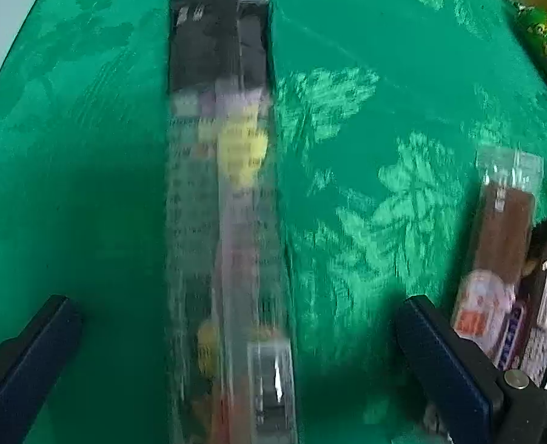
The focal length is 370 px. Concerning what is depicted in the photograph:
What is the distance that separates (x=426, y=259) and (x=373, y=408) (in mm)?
52

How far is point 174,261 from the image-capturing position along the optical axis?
0.344 ft

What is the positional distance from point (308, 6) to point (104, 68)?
0.307ft

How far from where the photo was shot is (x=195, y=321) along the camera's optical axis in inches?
3.88

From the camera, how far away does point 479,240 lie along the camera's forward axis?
111 mm

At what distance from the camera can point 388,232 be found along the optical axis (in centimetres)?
12.2

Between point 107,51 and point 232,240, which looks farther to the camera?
point 107,51

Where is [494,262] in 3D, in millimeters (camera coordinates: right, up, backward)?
(72, -14, -106)

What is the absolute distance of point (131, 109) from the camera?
4.98 inches

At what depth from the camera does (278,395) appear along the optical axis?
0.09 m

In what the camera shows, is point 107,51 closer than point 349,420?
No

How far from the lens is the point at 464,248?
124 millimetres

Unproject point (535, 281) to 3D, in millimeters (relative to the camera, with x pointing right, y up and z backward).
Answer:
(89, -22, -104)

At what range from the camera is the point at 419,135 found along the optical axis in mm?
134

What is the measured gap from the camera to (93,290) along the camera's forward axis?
0.356 ft

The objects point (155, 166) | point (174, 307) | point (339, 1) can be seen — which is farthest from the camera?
point (339, 1)

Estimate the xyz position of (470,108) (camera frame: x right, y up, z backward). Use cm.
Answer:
(8.6, 4.7, -14.1)

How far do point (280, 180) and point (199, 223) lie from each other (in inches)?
1.27

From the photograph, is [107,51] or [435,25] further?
[435,25]

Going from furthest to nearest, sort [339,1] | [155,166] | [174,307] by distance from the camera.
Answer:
[339,1] → [155,166] → [174,307]

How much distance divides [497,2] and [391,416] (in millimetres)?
226

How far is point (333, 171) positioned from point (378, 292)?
0.142 feet

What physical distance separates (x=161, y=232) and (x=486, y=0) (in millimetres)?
216
